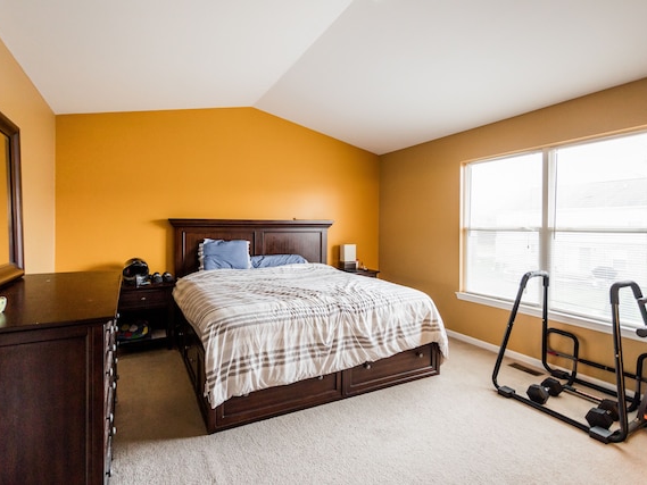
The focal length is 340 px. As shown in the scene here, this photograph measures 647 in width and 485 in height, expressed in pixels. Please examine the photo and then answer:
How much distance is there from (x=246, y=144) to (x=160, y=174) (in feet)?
3.64

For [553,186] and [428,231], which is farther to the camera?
[428,231]

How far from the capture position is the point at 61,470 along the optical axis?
122cm

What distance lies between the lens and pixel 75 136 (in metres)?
3.57

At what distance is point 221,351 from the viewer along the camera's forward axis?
2119 mm

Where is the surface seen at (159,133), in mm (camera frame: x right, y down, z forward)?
(-1917, -1277, 3950)

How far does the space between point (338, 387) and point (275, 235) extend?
2352mm

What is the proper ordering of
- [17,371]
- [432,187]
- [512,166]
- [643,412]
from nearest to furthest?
[17,371], [643,412], [512,166], [432,187]

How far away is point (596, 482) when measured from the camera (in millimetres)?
1852

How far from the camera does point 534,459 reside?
79.7 inches

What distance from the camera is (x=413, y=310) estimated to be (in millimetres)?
2894

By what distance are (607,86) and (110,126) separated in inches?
186

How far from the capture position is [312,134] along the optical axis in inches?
191

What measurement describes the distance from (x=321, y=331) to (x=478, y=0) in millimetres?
2334

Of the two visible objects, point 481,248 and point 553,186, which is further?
point 481,248

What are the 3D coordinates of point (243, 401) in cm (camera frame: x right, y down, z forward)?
(-53, 107, 228)

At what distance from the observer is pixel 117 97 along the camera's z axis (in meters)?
3.36

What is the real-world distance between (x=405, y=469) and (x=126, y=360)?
2.80 metres

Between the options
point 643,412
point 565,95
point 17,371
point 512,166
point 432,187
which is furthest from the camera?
point 432,187

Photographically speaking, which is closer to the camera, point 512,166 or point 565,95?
point 565,95

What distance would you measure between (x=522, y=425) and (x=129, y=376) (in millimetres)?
3137

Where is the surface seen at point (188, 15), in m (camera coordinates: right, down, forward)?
(-0.89, -1.49, 2.21)

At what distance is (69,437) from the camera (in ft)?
4.02
